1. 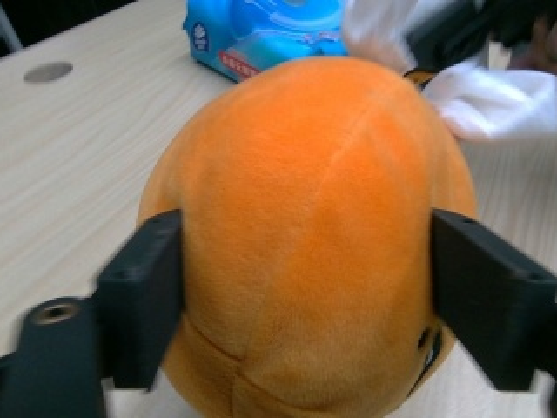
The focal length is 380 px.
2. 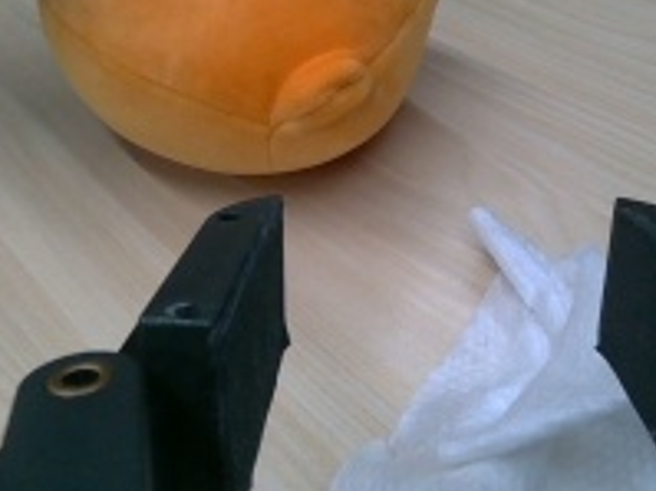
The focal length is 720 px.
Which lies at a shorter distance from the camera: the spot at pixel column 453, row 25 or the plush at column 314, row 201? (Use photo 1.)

the plush at column 314, row 201

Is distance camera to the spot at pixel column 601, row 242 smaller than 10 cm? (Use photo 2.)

no

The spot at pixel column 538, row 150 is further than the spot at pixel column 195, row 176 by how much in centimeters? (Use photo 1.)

17.9 cm

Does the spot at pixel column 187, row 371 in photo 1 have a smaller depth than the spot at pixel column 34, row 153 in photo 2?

yes

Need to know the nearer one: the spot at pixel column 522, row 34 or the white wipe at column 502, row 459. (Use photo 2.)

the white wipe at column 502, row 459

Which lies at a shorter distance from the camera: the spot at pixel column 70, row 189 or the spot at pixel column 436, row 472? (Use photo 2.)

the spot at pixel column 436, row 472

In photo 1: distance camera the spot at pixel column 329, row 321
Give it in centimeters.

7.7 cm

